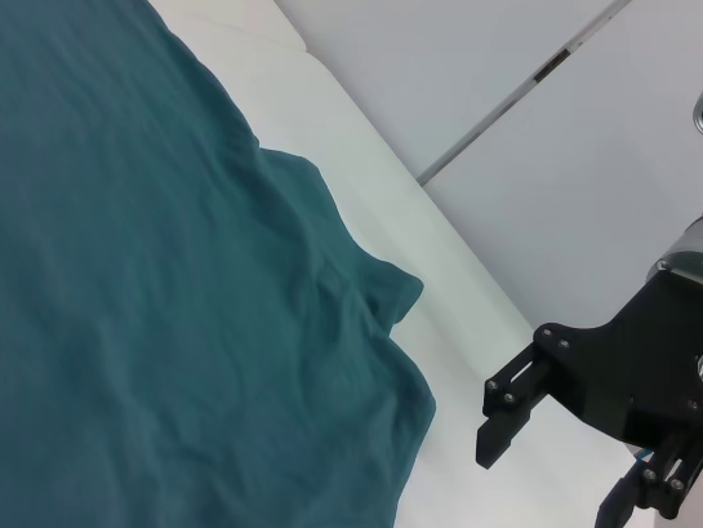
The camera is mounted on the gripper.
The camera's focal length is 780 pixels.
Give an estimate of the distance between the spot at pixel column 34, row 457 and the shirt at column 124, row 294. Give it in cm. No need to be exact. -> 10 centimetres
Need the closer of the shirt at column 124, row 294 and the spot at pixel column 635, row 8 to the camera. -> the shirt at column 124, row 294
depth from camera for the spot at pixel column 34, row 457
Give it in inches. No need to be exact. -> 10 inches
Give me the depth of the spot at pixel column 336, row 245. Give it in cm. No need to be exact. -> 55 centimetres
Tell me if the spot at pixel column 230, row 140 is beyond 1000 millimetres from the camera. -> nope
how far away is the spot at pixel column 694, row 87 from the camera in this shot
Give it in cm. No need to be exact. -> 73 centimetres
